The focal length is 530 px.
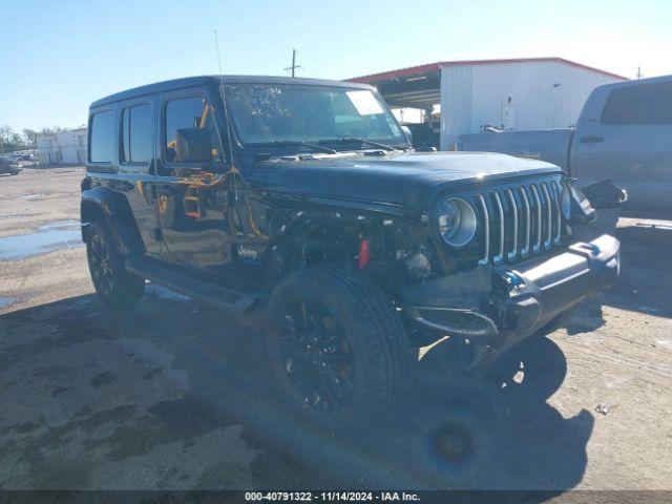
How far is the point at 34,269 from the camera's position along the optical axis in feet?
24.5

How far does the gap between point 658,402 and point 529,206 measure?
58.4 inches

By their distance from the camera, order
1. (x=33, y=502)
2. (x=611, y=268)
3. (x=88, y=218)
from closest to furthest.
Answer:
(x=33, y=502)
(x=611, y=268)
(x=88, y=218)

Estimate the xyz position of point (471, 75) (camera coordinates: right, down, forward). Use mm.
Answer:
(4539, -5906, 17641)

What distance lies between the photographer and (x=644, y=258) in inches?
255

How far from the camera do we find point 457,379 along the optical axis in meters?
3.54

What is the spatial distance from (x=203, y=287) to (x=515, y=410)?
2.31 m

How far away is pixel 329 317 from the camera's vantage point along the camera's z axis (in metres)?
2.91

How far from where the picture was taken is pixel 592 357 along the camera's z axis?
3.93 metres

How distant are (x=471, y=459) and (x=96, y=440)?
6.95ft

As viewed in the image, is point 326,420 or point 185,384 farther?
point 185,384

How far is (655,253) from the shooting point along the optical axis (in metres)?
6.70

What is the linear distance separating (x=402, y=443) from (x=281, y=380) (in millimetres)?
807

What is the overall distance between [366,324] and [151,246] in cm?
280

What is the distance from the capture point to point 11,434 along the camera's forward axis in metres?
3.17

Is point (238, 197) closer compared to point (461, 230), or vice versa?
point (461, 230)

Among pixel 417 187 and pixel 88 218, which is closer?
pixel 417 187

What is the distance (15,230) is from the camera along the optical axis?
11.0 m

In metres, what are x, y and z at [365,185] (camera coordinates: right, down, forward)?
(0.16, -0.35, 2.78)

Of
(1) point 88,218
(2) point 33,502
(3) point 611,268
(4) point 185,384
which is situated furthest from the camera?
(1) point 88,218

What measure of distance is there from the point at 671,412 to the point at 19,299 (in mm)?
6298

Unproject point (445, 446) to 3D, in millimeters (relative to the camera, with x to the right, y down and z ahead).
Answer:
(594, 1054, 2859)

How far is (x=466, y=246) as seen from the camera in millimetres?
2715
